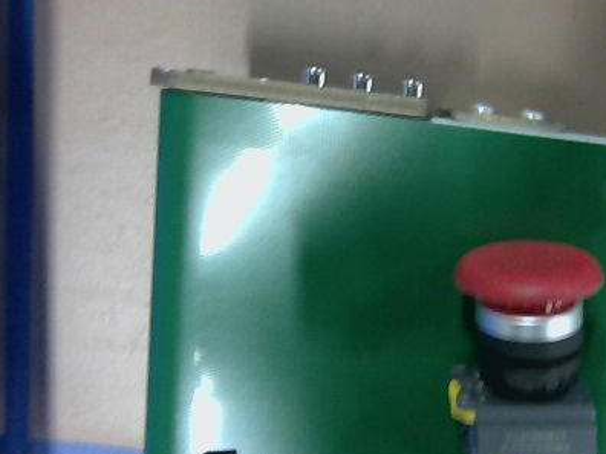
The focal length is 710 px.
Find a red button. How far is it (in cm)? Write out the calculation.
Position in the image: (518, 277)
Opposite edges: (456, 277), (603, 277)
Span in the image = 603 - 456 = 147 px
Actual span ≈ 4.3 cm
Distance from the camera = focal length * actual span / span in the image = 710 * 4.3 / 147 = 20.8 cm
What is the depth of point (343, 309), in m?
0.214
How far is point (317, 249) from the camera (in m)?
0.211
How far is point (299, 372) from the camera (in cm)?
21.8
